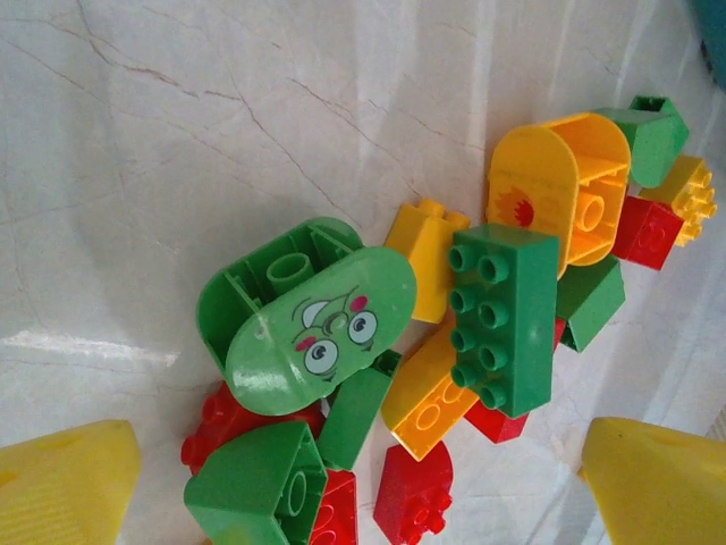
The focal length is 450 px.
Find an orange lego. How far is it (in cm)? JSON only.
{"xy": [558, 173], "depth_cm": 15.0}
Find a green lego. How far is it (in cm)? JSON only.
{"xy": [505, 266], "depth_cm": 14.0}
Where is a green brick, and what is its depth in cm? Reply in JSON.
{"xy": [591, 292], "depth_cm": 20.4}
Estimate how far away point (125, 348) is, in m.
0.13
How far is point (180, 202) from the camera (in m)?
0.12
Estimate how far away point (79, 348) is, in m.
0.12
